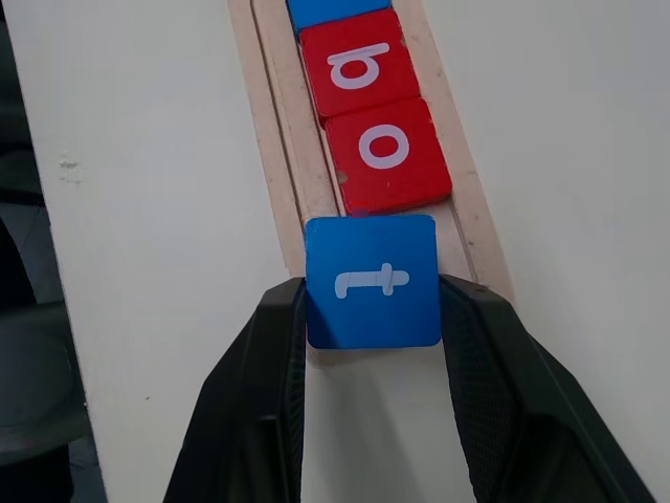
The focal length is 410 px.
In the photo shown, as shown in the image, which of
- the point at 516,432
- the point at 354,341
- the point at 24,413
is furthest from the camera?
the point at 24,413

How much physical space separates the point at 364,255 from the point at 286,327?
0.031 metres

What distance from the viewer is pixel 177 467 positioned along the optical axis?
0.180 feet

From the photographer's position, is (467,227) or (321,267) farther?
(467,227)

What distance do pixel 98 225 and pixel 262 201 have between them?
58 mm

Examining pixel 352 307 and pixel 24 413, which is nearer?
pixel 352 307

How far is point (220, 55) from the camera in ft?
0.487

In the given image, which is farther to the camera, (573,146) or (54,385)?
(54,385)

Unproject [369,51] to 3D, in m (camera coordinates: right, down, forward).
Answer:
(0.012, -0.060, 0.127)

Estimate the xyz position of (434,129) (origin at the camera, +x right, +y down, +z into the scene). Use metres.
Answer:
(0.031, -0.035, 0.123)

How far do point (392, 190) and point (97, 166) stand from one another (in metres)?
0.105

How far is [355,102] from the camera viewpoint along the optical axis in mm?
125

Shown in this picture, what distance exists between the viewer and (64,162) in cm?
14.8

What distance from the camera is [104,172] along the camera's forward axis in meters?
0.146

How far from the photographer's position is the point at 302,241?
131 millimetres

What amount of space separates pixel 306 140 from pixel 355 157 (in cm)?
2.1

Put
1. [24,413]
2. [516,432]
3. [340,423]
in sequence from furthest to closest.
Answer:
[24,413], [340,423], [516,432]

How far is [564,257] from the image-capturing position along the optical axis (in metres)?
0.132

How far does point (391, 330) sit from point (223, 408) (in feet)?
0.147

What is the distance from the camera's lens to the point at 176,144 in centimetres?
14.6

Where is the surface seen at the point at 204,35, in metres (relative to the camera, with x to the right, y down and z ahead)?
(-0.045, -0.077, 0.150)

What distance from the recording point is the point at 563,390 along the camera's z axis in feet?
0.202

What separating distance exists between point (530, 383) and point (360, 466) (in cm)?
7.9
